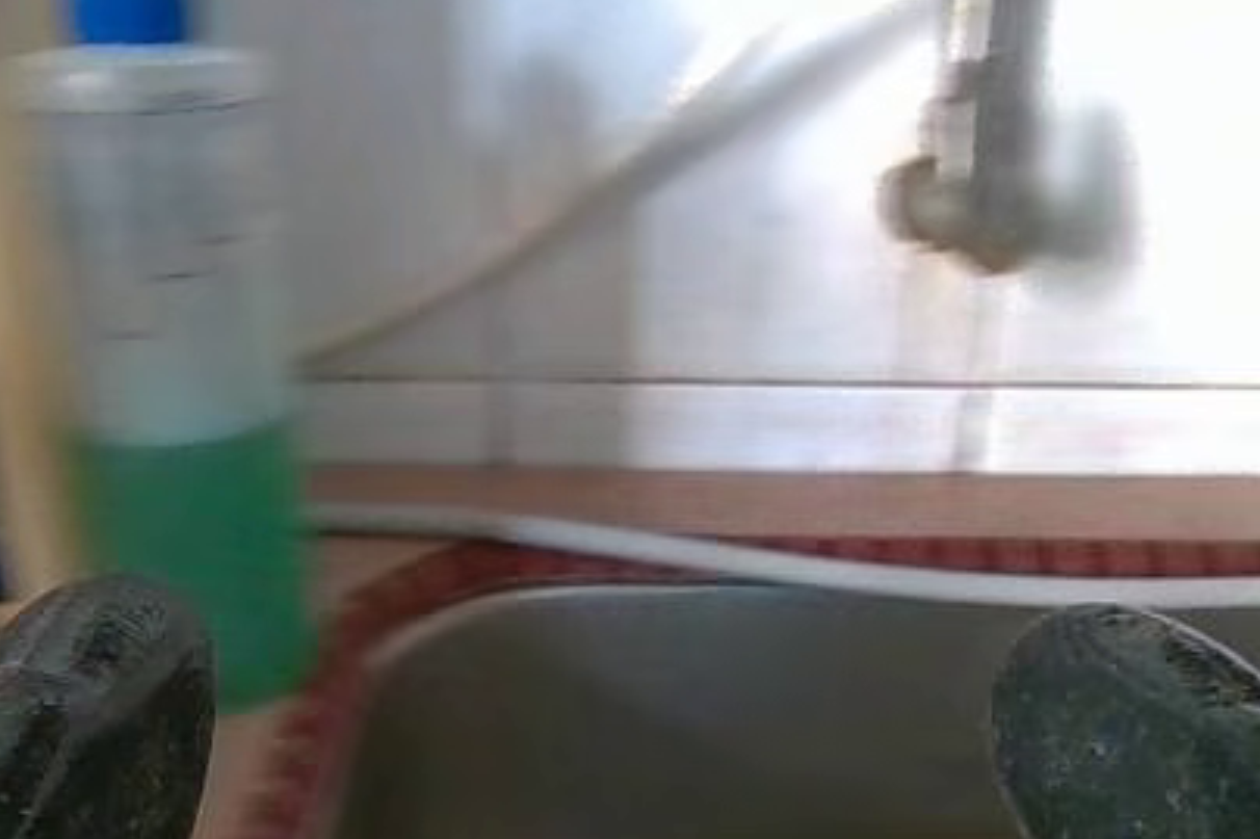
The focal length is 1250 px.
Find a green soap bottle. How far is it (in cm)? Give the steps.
Pixel: (154, 120)
Endpoints: (73, 307), (277, 279)
Span in pixels = sqrt((277 - 73)**2 + (307 - 279)**2) = 206 px
Physical span ~ 5.1 cm
Depth = focal length * physical span / span in pixels = 1250 * 5.1 / 206 = 30.9 cm
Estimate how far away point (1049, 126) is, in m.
0.456
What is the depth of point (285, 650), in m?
0.361
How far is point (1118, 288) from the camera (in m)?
0.480
